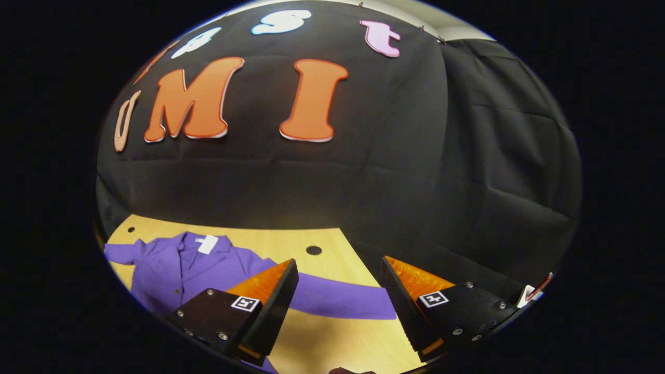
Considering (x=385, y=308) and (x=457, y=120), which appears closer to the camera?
(x=385, y=308)

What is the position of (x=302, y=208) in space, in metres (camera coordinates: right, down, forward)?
(-0.112, 0.072, 0.594)

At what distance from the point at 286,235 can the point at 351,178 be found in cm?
34.6

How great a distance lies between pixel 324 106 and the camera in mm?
418

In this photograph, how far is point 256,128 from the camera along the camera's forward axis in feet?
1.300

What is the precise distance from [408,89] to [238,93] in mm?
552

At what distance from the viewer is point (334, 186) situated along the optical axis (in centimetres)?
57.7

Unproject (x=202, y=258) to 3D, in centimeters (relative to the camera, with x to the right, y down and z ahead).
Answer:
(-39.9, 23.5, 35.0)

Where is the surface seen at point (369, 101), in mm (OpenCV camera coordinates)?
(114, -321, 445)

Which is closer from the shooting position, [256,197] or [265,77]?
[265,77]

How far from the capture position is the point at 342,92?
40.8cm

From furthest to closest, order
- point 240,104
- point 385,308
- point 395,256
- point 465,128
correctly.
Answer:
point 395,256 > point 465,128 > point 240,104 > point 385,308

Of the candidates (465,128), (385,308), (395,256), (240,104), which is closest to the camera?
(385,308)

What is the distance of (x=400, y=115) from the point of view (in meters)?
0.493

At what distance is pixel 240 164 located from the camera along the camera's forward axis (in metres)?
0.438

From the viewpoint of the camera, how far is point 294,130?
43.3cm

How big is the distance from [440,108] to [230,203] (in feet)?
2.963

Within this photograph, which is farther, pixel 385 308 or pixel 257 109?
pixel 257 109

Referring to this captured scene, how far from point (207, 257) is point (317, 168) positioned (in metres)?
0.486

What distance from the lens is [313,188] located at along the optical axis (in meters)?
0.558

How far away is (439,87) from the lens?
0.448 m

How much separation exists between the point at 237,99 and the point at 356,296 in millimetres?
662

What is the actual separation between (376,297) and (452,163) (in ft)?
1.985
